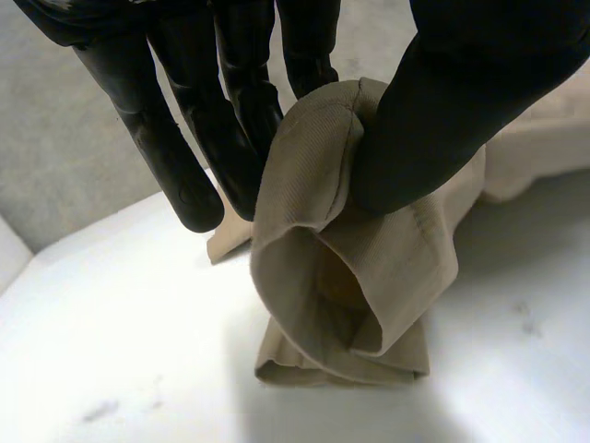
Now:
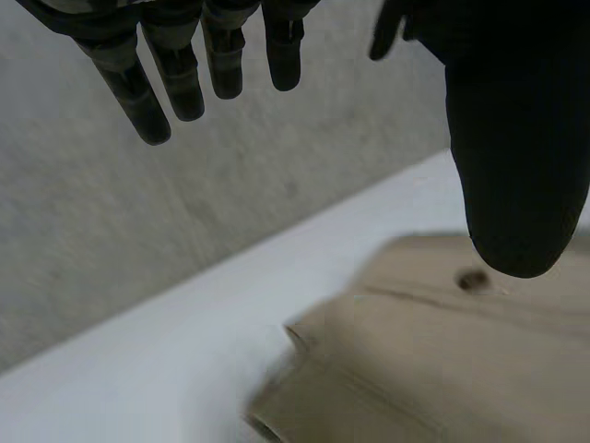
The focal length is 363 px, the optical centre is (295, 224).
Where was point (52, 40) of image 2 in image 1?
out of view
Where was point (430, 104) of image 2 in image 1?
out of view
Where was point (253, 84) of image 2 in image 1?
out of view
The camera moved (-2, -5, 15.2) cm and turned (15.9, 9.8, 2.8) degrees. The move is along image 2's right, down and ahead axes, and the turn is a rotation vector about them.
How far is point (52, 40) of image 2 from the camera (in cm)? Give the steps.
In image 1: out of view, so can't triangulate
Depth ≈ 52.2 cm
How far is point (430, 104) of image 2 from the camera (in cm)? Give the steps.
In image 1: out of view, so can't triangulate
Depth ≈ 86.0 cm
